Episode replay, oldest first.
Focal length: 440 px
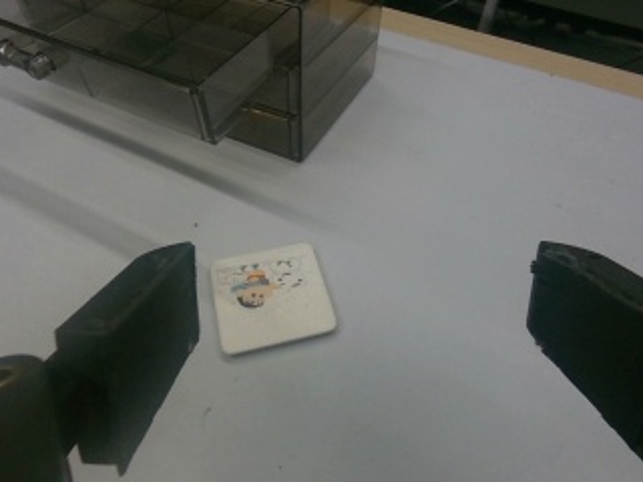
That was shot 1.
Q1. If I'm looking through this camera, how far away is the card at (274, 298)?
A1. 228mm

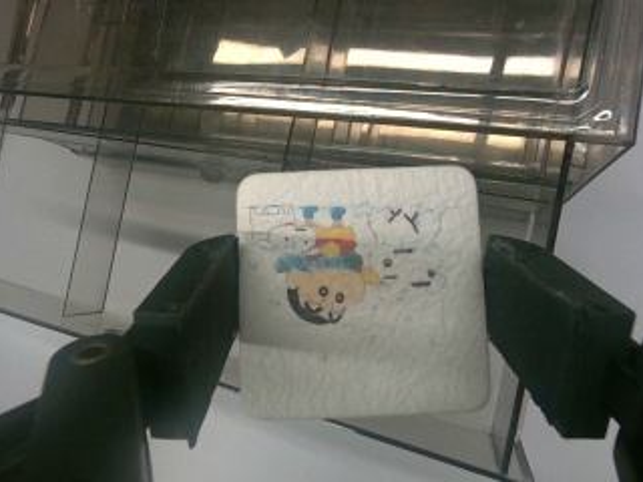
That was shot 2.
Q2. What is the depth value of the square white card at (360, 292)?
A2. 86mm

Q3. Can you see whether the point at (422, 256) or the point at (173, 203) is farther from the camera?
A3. the point at (173, 203)

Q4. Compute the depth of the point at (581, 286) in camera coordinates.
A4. 70mm

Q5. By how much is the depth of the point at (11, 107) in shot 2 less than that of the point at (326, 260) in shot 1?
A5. 68mm

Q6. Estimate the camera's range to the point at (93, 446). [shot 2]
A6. 48mm

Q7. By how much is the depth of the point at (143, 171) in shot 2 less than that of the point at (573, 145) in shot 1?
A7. 65mm

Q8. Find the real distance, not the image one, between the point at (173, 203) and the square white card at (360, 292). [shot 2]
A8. 185mm

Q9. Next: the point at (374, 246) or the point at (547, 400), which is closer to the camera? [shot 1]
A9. the point at (547, 400)

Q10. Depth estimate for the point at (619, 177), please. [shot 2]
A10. 176mm

